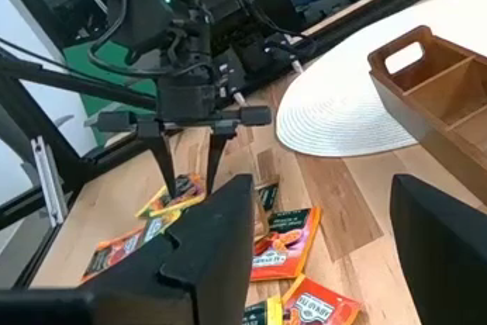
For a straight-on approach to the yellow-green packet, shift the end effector 2.9 cm to the left and 19.0 cm down.
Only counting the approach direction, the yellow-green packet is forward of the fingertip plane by 15.6 cm.
